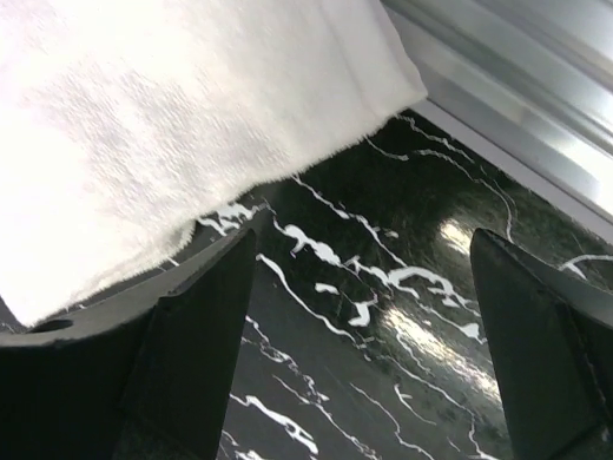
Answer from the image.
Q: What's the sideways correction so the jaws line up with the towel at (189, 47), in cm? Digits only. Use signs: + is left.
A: +6.3
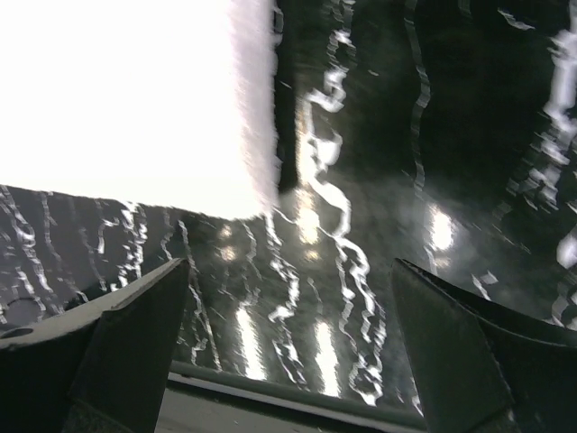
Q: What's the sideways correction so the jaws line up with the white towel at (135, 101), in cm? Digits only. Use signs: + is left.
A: +9.8
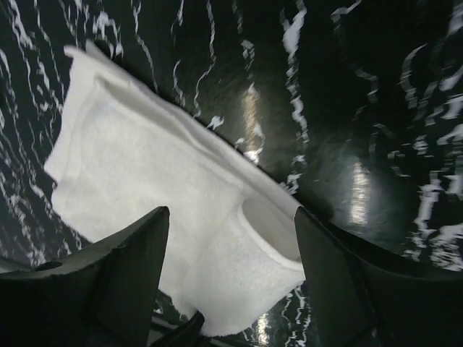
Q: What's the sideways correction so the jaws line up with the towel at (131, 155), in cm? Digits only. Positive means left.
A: +10.4
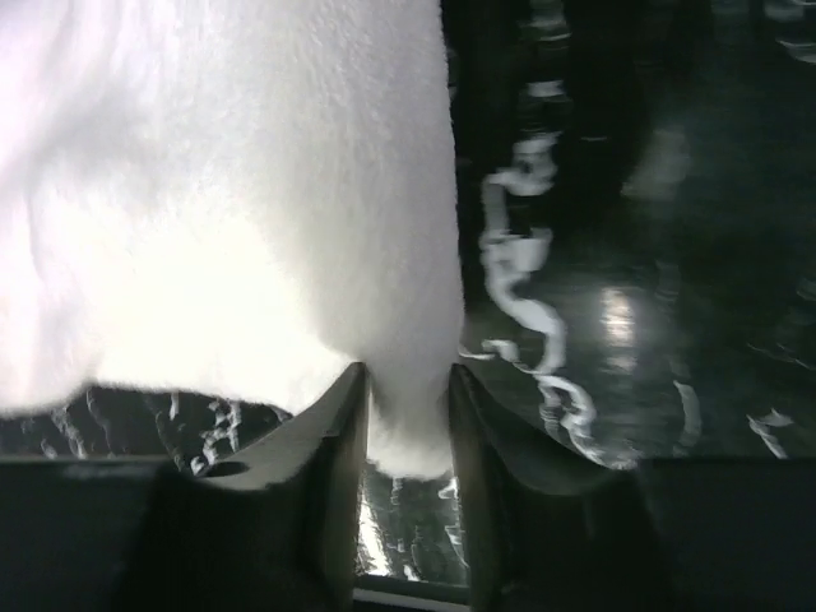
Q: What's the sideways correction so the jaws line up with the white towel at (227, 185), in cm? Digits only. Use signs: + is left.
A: +7.5
